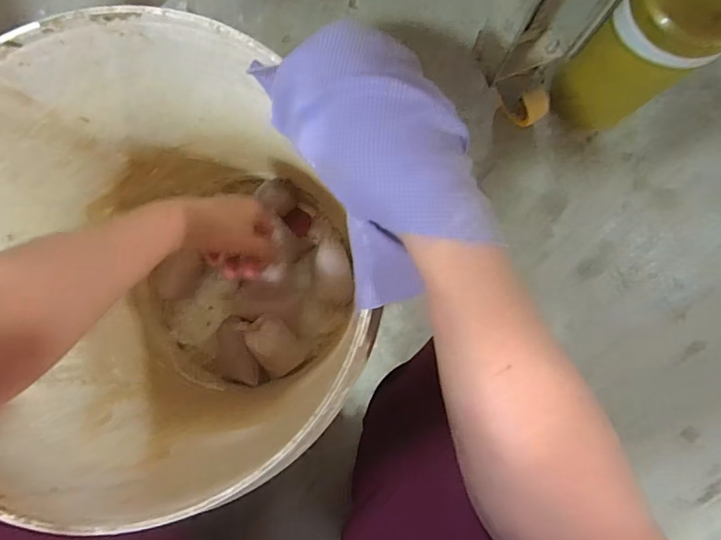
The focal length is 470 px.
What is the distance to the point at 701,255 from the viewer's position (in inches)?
24.01

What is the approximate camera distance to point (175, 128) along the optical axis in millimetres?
445

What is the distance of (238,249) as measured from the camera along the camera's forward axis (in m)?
0.432

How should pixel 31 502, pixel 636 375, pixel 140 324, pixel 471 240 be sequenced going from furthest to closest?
pixel 636 375, pixel 140 324, pixel 31 502, pixel 471 240

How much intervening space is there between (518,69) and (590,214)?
219mm

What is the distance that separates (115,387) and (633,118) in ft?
2.308

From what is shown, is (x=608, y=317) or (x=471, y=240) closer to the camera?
(x=471, y=240)

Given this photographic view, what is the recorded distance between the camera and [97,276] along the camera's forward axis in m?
0.304

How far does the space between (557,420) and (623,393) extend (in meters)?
0.474

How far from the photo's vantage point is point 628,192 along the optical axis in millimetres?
623

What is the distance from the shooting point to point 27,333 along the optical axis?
25.4 cm

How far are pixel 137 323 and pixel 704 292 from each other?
27.98 inches

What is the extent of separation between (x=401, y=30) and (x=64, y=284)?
56.3cm

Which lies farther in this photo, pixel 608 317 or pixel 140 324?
pixel 608 317

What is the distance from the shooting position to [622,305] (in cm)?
62.2

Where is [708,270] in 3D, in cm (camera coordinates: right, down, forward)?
(45.3, -0.2, 60.5)

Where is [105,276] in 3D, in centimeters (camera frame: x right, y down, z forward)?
(-16.9, 0.3, 31.1)

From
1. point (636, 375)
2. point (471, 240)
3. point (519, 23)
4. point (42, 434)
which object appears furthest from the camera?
point (636, 375)

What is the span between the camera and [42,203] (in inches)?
16.22

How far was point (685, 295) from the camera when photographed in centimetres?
60.7

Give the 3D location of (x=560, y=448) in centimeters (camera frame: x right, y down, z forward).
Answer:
(9.5, 8.4, 22.8)

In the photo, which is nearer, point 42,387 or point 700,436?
point 42,387

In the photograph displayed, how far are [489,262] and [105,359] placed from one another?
1.336 feet
